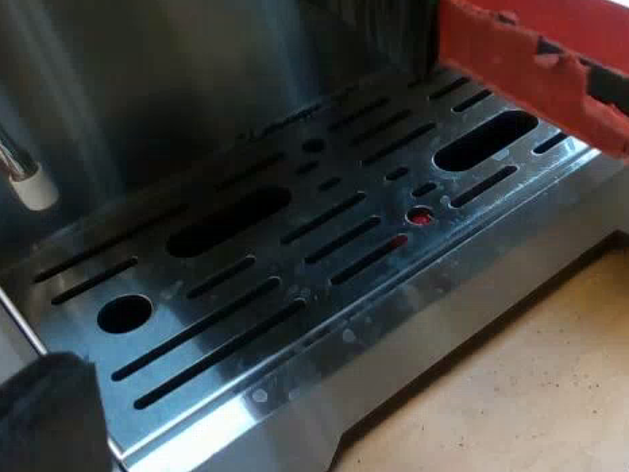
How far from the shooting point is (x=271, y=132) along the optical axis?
1.211 ft

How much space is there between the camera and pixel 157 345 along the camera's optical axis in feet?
0.929

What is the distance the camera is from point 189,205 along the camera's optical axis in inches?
13.18

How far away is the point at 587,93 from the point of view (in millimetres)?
132

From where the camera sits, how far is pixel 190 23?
1.059 feet

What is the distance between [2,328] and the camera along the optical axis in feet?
0.979

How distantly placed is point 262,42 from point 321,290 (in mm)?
119

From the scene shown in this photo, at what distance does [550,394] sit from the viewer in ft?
1.029

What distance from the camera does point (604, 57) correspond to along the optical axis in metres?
0.129

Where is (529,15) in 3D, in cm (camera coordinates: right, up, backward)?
(3.7, 3.8, -14.1)

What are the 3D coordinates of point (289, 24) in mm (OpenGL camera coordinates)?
(-11, 91, -354)

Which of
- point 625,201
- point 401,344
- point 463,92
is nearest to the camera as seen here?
point 401,344

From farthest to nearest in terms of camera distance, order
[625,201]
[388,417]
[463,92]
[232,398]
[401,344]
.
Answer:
[463,92] > [625,201] > [388,417] > [401,344] > [232,398]

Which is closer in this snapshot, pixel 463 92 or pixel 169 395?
pixel 169 395

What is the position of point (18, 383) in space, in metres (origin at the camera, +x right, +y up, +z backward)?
(-0.038, -0.019, -0.108)

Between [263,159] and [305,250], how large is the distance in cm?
6.2

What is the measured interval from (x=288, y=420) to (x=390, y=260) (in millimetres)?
71

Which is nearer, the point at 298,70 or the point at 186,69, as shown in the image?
the point at 186,69

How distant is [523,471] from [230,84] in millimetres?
193

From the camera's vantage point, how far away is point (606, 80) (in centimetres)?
12.8

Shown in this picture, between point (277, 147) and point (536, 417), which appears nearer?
point (536, 417)

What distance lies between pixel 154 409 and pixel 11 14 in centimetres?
13.9

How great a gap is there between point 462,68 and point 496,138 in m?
0.219
